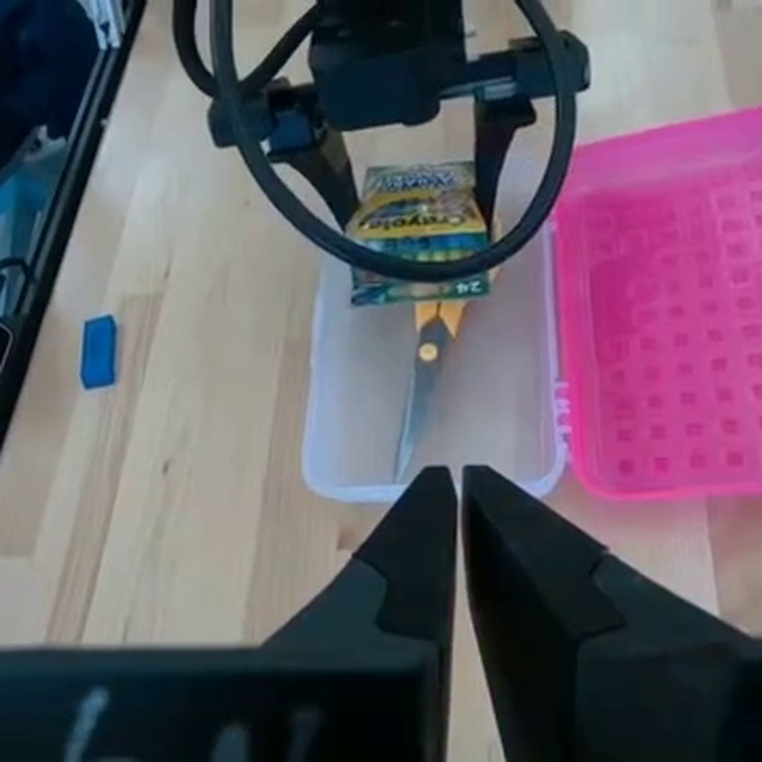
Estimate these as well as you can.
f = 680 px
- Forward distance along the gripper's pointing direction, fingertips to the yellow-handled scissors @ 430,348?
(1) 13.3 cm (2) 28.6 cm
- 2
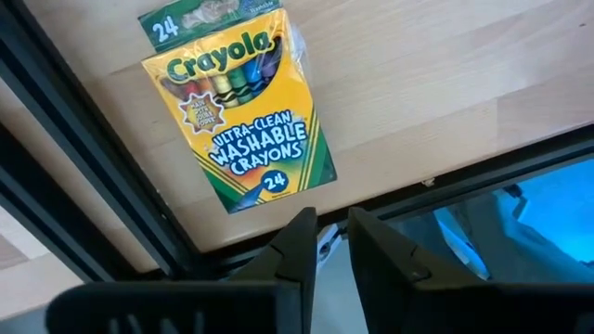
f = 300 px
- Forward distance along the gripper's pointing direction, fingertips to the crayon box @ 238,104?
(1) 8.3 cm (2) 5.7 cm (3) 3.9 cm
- 2
